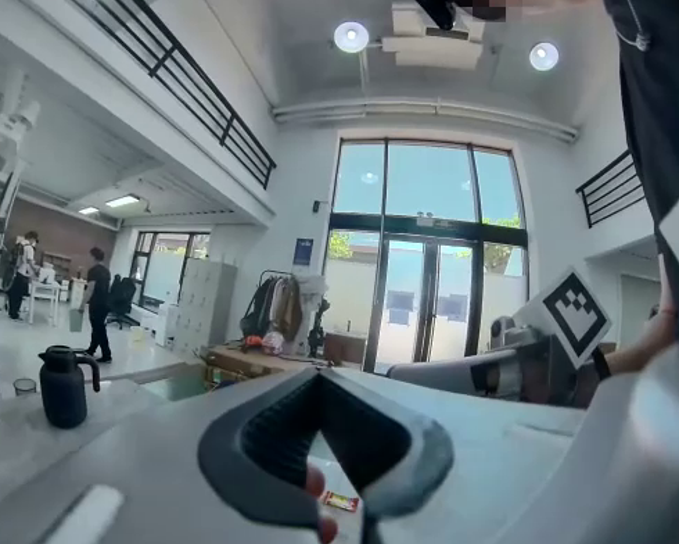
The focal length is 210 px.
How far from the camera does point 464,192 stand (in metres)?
3.36

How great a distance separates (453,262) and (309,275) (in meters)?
2.33

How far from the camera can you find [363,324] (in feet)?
10.77

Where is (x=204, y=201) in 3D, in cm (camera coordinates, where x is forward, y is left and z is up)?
(319.7, 241.6, 127.1)

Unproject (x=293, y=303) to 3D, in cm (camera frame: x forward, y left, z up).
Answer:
(287.8, 64.7, -44.4)

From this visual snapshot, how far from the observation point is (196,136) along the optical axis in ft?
5.33

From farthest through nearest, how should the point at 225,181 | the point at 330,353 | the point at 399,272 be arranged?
the point at 399,272 → the point at 330,353 → the point at 225,181

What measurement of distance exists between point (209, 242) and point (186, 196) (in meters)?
1.04

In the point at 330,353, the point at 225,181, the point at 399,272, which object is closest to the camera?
the point at 225,181

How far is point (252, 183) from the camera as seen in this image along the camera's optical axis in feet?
9.07

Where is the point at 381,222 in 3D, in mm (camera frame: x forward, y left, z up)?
(3448, -714, 818)

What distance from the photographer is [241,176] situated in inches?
97.89

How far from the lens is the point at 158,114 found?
119.3 centimetres

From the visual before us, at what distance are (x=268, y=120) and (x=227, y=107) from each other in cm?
141.7

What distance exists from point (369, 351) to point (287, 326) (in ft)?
4.47

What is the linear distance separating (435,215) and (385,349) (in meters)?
2.34

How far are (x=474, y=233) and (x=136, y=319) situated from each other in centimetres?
715.6

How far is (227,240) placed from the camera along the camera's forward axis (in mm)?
3631

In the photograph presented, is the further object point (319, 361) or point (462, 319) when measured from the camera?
point (462, 319)

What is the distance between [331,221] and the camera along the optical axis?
3554 millimetres

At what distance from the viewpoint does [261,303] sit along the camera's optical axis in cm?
284.4

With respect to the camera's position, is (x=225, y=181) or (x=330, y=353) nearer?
(x=225, y=181)
